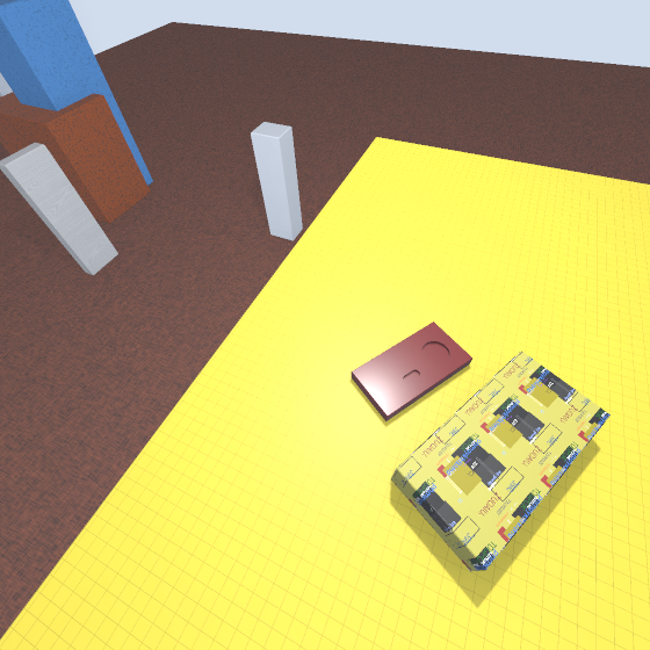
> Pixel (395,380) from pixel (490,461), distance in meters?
~0.107 m
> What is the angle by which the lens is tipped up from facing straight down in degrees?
~37 degrees
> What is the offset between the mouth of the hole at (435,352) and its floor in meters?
~0.003 m
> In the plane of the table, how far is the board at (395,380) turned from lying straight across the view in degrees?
~33 degrees
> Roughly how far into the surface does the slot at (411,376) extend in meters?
~0.003 m
